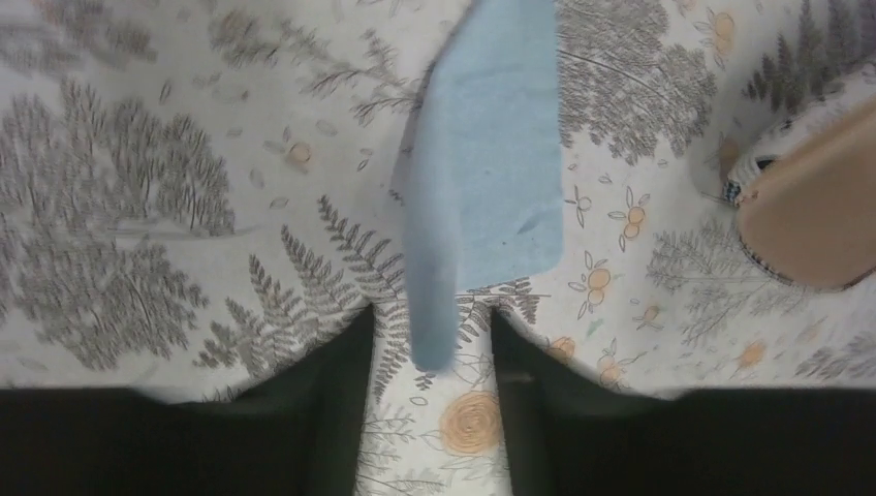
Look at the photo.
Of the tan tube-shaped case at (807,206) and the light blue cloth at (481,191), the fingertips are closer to the light blue cloth.
